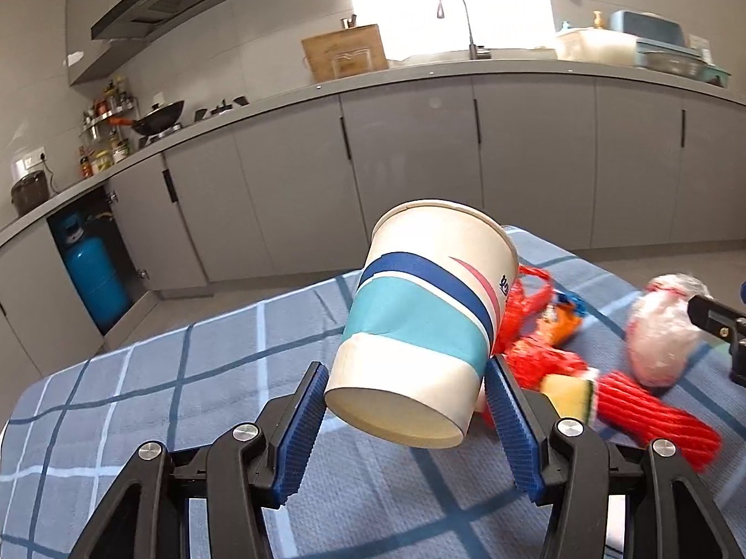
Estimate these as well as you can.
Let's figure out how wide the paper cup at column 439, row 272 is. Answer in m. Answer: 0.052 metres
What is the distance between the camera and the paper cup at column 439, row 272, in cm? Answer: 12.1 centimetres
